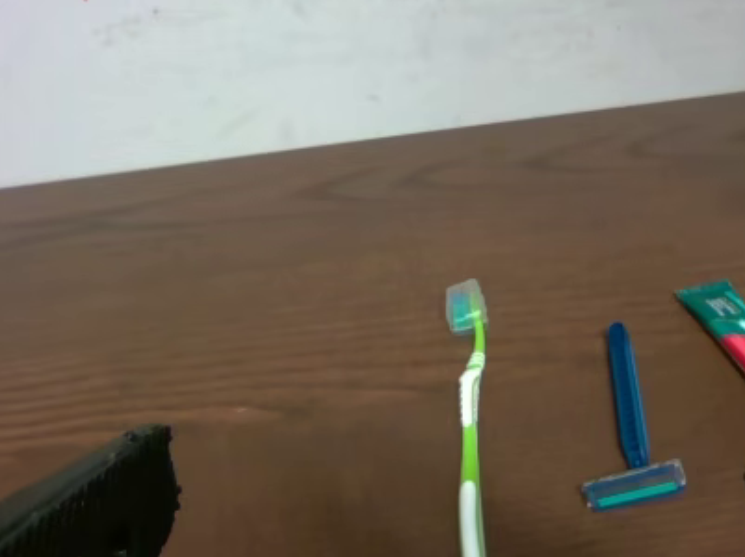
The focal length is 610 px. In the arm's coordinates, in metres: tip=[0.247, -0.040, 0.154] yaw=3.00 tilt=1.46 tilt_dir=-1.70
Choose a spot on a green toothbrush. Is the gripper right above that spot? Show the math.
Green toothbrush: pixel (465, 296)
Spot straight below the gripper: below the picture
Offset right in the picture ≈ 0.001 m
Offset up in the picture ≈ 0.234 m
Picture right, in the arm's axes = (cos(yaw), sin(yaw)) = (cos(3.00), sin(3.00)) = (-0.990, 0.141)
Picture up, in the arm's axes = (-sin(yaw), cos(yaw)) = (-0.141, -0.990)
Move = offset right × picture right + offset up × picture up = 0.001 × (-0.990, 0.141) + 0.234 × (-0.141, -0.990) = (-0.034, -0.232) m
New position = tip + move = (0.247, -0.040) + (-0.034, -0.232) = (0.213, -0.272) m
Distance to move = √((-0.034)² + (-0.232)²) = 0.234 m
Lined up (within 0.02 m)? 0.234 ≥ 0.02, so no
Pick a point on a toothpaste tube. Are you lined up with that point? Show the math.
Toothpaste tube: pixel (712, 301)
Spot straight below the gripper: below the picture
Offset right in the picture ≈ 0.145 m
Offset up in the picture ≈ 0.217 m
Picture right, in the arm's axes = (cos(yaw), sin(yaw)) = (cos(3.00), sin(3.00)) = (-0.990, 0.141)
Picture up, in the arm's axes = (-sin(yaw), cos(yaw)) = (-0.141, -0.990)
Move = offset right × picture right + offset up × picture up = 0.145 × (-0.990, 0.141) + 0.217 × (-0.141, -0.990) = (-0.174, -0.194) m
New position = tip + move = (0.247, -0.040) + (-0.174, -0.194) = (0.073, -0.234) m
Distance to move = √((-0.174)² + (-0.194)²) = 0.261 m
Lined up (within 0.02 m)? 0.261 ≥ 0.02, so no
